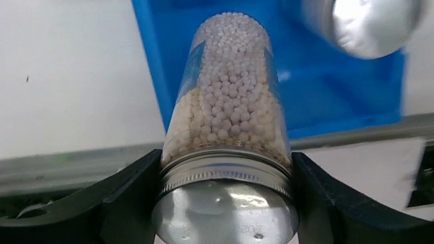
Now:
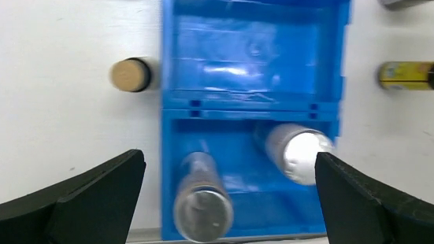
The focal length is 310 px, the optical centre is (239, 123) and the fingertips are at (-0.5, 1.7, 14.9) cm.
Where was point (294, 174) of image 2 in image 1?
[351, 41]
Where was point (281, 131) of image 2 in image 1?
out of view
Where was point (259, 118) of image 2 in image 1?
out of view
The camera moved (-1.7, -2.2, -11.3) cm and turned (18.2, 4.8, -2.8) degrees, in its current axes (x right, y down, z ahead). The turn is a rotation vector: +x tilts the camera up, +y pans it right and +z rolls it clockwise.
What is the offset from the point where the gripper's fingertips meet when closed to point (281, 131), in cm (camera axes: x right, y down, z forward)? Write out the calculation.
In image 1: out of view, so can't triangulate
Depth by eye ≈ 34.7 cm
Right of the camera = (x - centre x) × depth / focal length = (281 - 239) × 34.7 / 310 = 4.7 cm
Down from the camera = (y - centre y) × depth / focal length = (131 - 123) × 34.7 / 310 = 0.9 cm
Offset = (right, down, depth) - fingertips = (4.7, 0.9, 34.7) - (-0.5, 1.7, 14.9) = (5.2, -0.8, 19.8) cm
Would the fingertips close on that exact spot? no
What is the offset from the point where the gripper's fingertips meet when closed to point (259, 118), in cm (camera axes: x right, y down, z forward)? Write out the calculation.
In image 1: out of view, so can't triangulate
Depth by eye ≈ 34.5 cm
Right of the camera = (x - centre x) × depth / focal length = (259 - 239) × 34.5 / 310 = 2.2 cm
Down from the camera = (y - centre y) × depth / focal length = (118 - 123) × 34.5 / 310 = -0.6 cm
Offset = (right, down, depth) - fingertips = (2.2, -0.6, 34.5) - (-0.5, 1.7, 14.9) = (2.7, -2.3, 19.6) cm
Would the fingertips close on that exact spot? no
